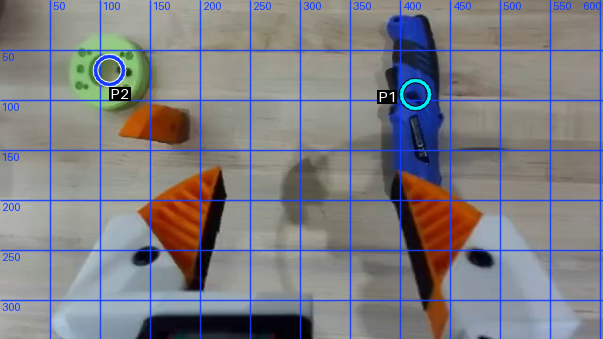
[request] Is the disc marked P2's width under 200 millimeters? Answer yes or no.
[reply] yes
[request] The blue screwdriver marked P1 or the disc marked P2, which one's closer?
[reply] The blue screwdriver, by the look of it.
